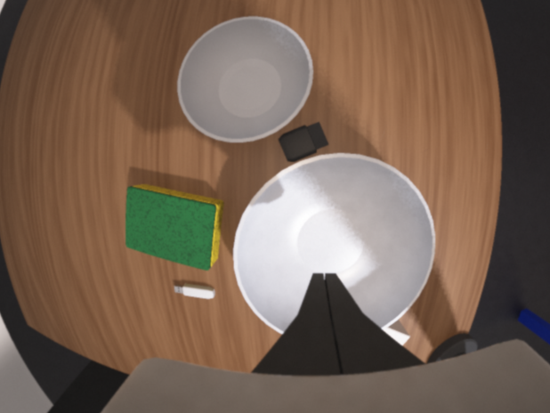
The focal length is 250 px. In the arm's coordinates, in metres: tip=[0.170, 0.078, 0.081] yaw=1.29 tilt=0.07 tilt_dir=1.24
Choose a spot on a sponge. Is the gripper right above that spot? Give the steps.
Sponge: at (173, 225)
Spot straight below the gripper: (312, 236)
Gap right in the image ≈ -0.134 m
Gap up in the image ≈ 0.018 m
Image right, in the arm's axes = (cos(yaw), sin(yaw)) = (cos(1.29), sin(1.29)) = (0.277, 0.961)
Image up, in the arm's axes = (-sin(yaw), cos(yaw)) = (-0.961, 0.277)
Move = gap right × image right + gap up × image up = -0.134 × (0.277, 0.961) + 0.018 × (-0.961, 0.277) = (-0.054, -0.124) m
Goal = tip + move = (0.170, 0.078) + (-0.054, -0.124) = (0.116, -0.046) m
Distance to move = √((-0.054)² + (-0.124)²) = 0.135 m
Lined up (within 0.02 m)? 0.135 ≥ 0.02, so no
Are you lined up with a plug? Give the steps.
Plug: at (303, 141)
Spot straight below the gripper: (312, 236)
Gap right in the image ≈ -0.010 m
Gap up in the image ≈ 0.094 m
Image right, in the arm's axes = (cos(yaw), sin(yaw)) = (cos(1.29), sin(1.29)) = (0.277, 0.961)
Image up, in the arm's axes = (-sin(yaw), cos(yaw)) = (-0.961, 0.277)
Move = gap right × image right + gap up × image up = -0.010 × (0.277, 0.961) + 0.094 × (-0.961, 0.277) = (-0.093, 0.016) m
Goal = tip + move = (0.170, 0.078) + (-0.093, 0.016) = (0.077, 0.094) m
Distance to move = √((-0.093)² + 0.016²) = 0.094 m
Lined up (within 0.02 m)? 0.094 ≥ 0.02, so no
